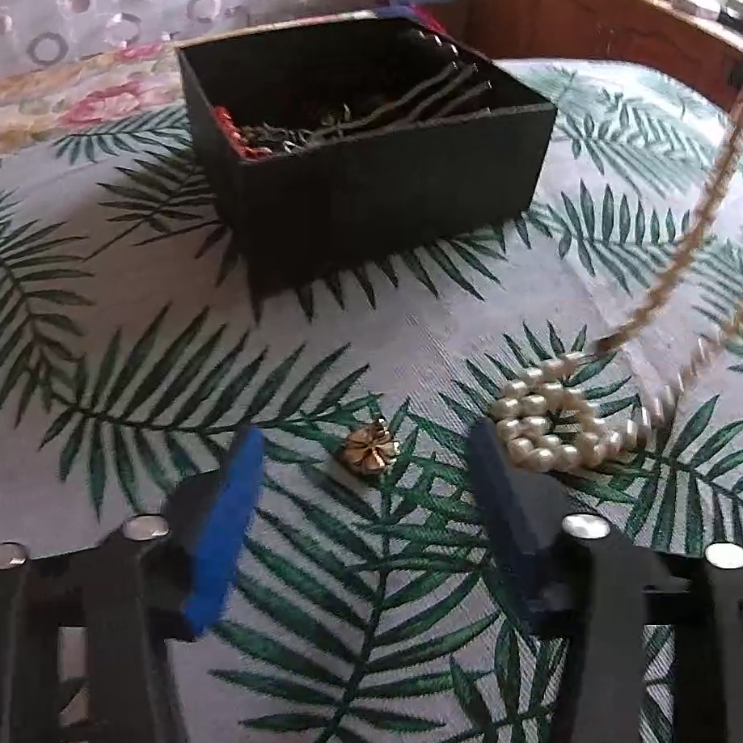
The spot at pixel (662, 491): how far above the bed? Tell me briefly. The spot at pixel (662, 491) is 0 millimeters above the bed.
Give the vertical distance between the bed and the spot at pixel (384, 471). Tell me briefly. Relative to the bed, the height of the spot at pixel (384, 471) is 0 millimeters.
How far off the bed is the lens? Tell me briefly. The lens's height over the bed is 134 millimeters.
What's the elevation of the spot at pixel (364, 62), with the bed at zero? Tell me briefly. The spot at pixel (364, 62) is 34 millimeters above the bed.
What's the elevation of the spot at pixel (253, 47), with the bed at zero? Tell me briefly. Measured up from the bed, the spot at pixel (253, 47) is at 50 millimeters.
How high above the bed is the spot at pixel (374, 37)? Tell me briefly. Measured up from the bed, the spot at pixel (374, 37) is at 47 millimeters.
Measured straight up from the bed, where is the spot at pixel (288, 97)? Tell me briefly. The spot at pixel (288, 97) is 20 millimeters above the bed.
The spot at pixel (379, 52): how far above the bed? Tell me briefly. Measured up from the bed, the spot at pixel (379, 52) is at 39 millimeters.
